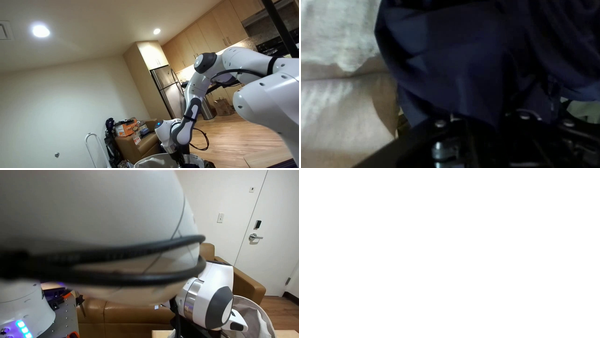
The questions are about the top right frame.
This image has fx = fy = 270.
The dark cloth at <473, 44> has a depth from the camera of 13 centimetres.
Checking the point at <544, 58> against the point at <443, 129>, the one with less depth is the point at <443, 129>.
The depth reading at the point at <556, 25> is 14 centimetres.
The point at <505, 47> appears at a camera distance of 13 centimetres.
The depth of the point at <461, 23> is 13 centimetres.
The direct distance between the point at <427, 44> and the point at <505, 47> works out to 4 centimetres.
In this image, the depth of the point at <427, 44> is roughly 13 centimetres.
